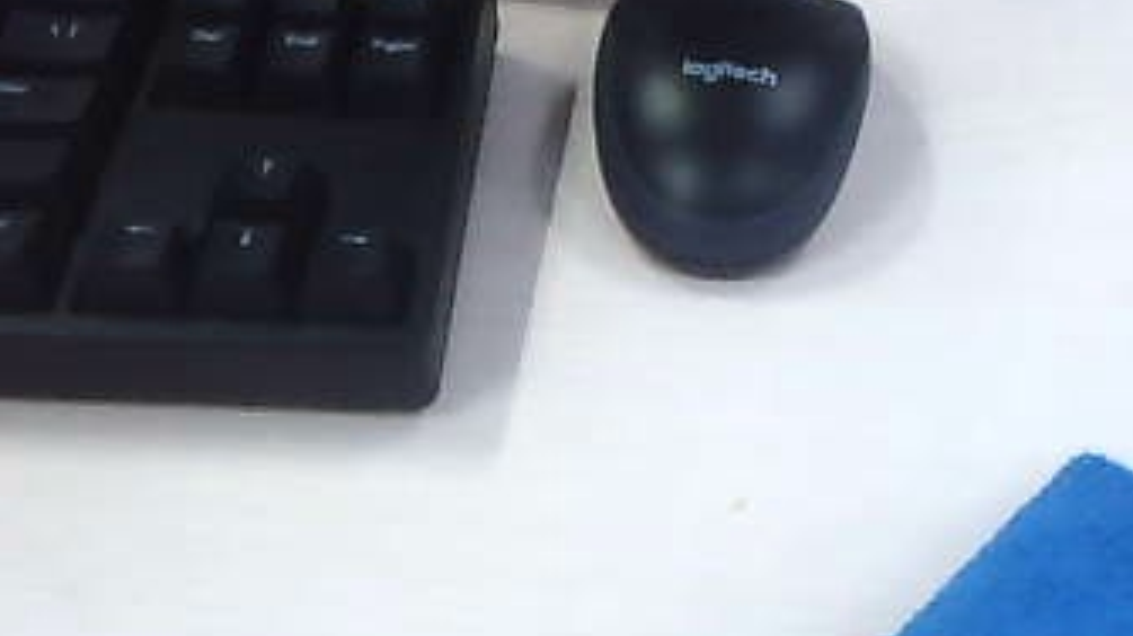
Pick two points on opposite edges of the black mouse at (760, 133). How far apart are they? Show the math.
Real size ≈ 5.6 cm
Edges: (597, 88), (848, 158)
Apparent size = √((848 − 597)² + (158 − 88)²) = 261 px
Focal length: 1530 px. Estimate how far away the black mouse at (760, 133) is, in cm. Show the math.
Distance = focal length × real size ÷ apparent size = 1530 × 5.6 ÷ 261 = 32.8 cm
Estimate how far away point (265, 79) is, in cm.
31.3
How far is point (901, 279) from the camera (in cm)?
32.9
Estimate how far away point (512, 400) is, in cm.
29.4
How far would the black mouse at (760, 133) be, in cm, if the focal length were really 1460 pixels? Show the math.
Distance = focal length × real size ÷ apparent size = 1460 × 5.6 ÷ 261 = 31.3 cm
